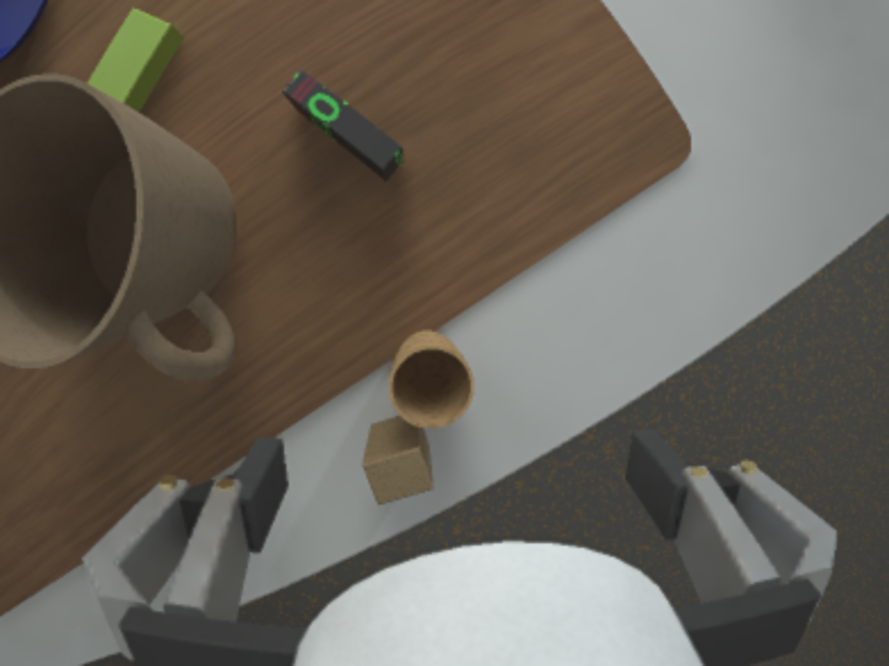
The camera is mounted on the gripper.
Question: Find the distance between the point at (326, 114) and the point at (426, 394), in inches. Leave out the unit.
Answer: 5.1

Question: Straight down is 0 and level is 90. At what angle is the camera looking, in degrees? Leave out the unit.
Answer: 9

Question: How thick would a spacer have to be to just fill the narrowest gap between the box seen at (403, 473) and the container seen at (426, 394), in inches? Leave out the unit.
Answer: 0.4

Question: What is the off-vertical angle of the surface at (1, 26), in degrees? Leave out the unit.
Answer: 90

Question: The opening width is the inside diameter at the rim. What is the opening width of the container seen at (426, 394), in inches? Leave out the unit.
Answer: 1.1

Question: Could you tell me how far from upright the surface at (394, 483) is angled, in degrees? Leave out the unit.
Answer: 90

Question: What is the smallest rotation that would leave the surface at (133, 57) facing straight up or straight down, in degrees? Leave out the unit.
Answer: 1

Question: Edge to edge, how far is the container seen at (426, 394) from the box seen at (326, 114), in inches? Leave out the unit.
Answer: 2.7

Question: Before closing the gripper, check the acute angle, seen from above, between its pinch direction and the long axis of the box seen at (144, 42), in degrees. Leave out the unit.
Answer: 58

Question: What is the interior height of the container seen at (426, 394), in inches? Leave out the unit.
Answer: 1.8

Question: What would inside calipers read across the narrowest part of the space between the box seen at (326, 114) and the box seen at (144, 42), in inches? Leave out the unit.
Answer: 3.0

